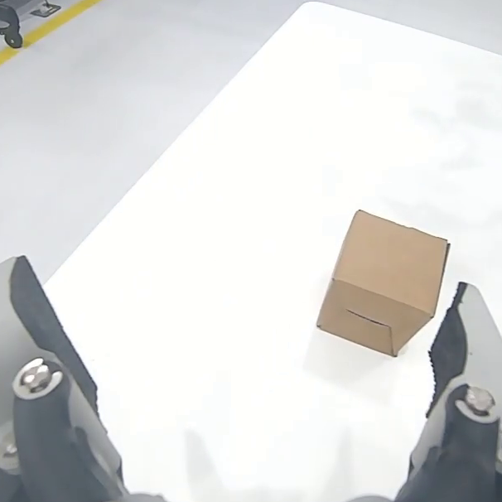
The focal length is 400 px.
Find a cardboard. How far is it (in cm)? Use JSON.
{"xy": [383, 291], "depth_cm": 30.3}
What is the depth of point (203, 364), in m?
0.34
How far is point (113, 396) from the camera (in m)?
0.33
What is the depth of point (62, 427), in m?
0.07
